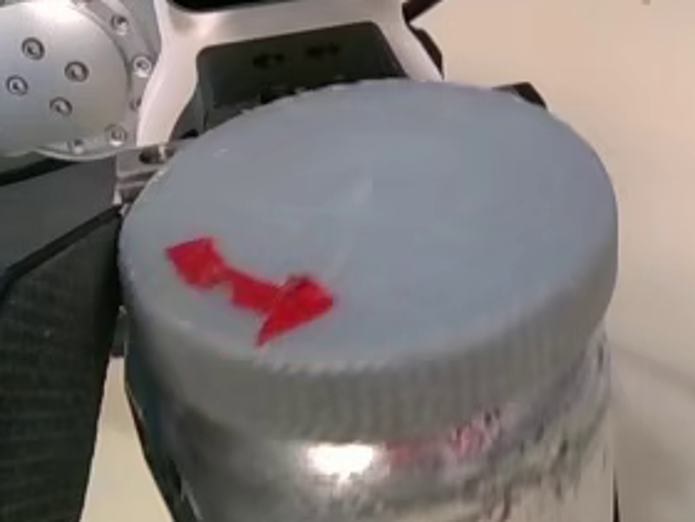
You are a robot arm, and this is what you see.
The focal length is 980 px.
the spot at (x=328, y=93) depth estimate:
115 millimetres
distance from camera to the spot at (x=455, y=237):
90 millimetres
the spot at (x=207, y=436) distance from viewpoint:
92 millimetres
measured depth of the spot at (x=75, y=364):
87 millimetres
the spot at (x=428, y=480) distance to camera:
87 millimetres
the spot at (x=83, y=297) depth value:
90 millimetres
